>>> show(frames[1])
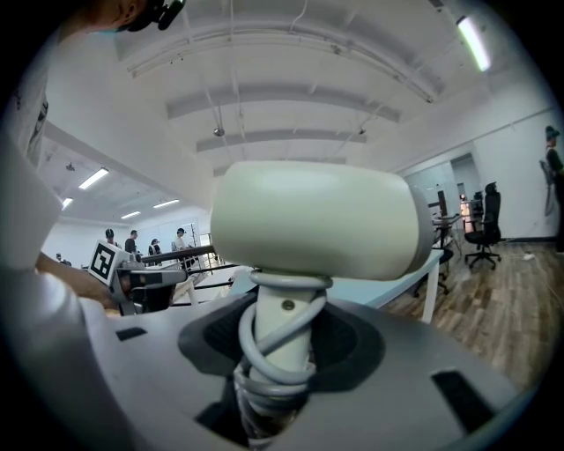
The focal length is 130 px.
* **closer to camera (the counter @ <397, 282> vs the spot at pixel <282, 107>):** The counter @ <397, 282>.
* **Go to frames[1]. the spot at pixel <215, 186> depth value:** 4.84 m.
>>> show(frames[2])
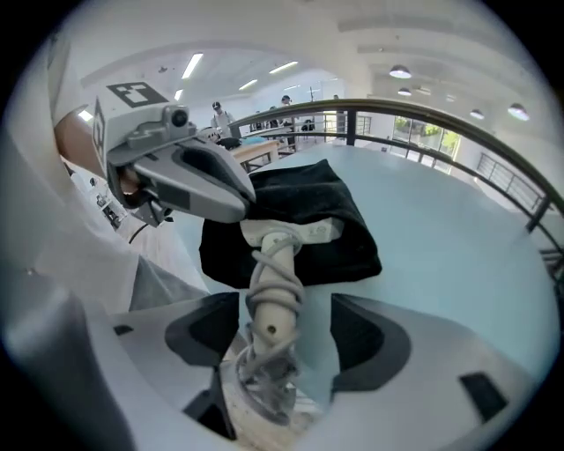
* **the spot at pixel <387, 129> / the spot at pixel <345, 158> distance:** 7.79 m.
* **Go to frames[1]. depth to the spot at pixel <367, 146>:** 4.15 m.
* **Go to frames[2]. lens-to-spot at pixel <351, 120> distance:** 0.65 m.
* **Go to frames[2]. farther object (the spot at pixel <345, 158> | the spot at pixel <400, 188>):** The spot at pixel <345, 158>.
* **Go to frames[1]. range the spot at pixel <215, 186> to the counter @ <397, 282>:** 5.76 m.
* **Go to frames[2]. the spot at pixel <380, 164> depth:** 0.40 m.
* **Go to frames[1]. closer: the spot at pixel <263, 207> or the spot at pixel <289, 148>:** The spot at pixel <263, 207>.
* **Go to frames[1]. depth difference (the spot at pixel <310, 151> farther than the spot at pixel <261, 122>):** 1.76 m.
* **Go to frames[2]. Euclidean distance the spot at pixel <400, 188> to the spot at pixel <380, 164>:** 0.19 m.
